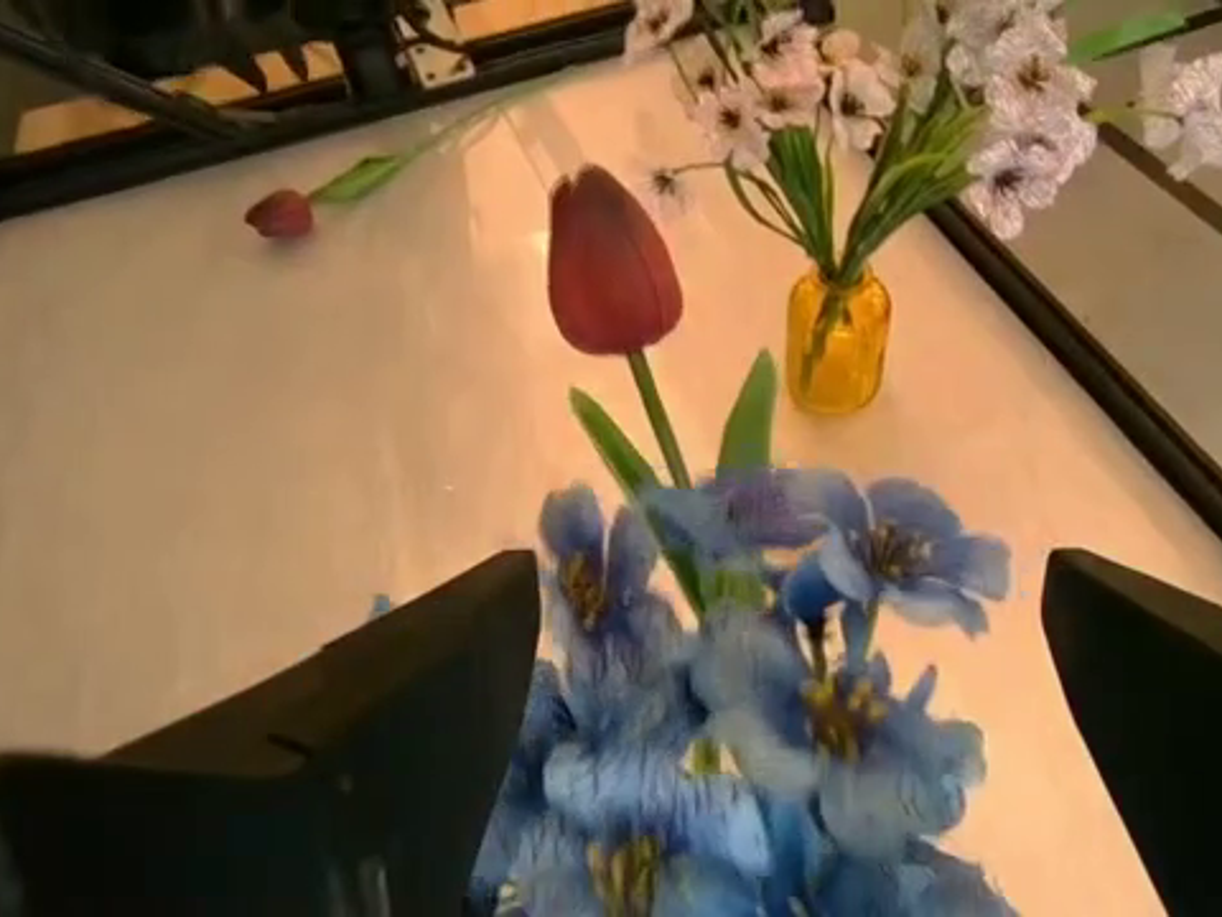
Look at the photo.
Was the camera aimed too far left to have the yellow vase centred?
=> yes
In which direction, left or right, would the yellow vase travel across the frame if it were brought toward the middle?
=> left
